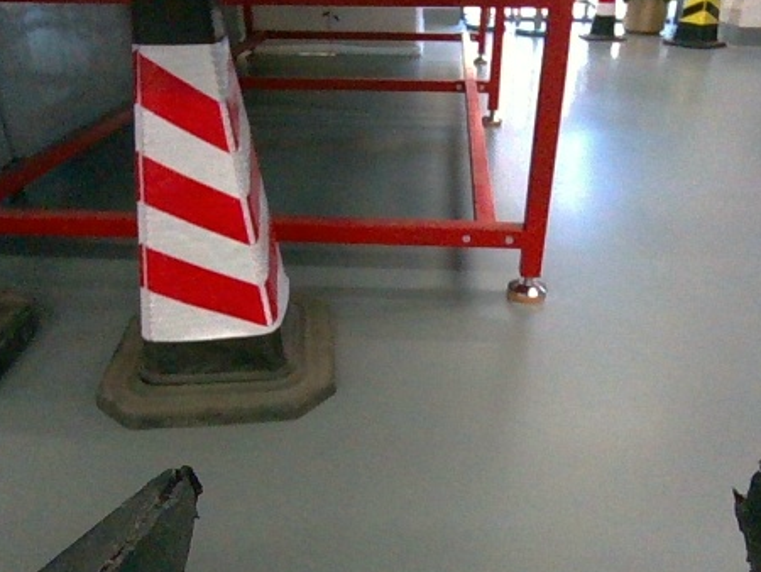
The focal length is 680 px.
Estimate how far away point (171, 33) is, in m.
0.86
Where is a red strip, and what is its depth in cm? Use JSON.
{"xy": [164, 92], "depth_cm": 88.6}
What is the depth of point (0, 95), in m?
1.75
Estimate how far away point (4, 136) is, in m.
1.77
